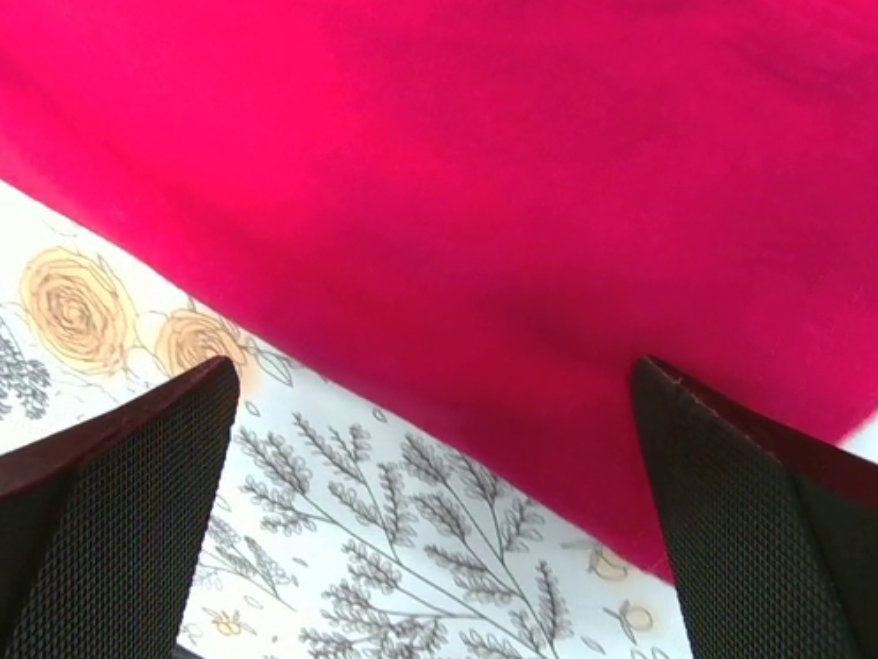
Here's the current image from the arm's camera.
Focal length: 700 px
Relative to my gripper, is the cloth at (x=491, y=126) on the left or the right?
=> right
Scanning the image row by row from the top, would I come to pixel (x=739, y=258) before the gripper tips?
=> Yep.
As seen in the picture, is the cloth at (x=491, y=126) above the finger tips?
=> Yep.
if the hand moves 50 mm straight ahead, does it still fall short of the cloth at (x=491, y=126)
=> Nope.
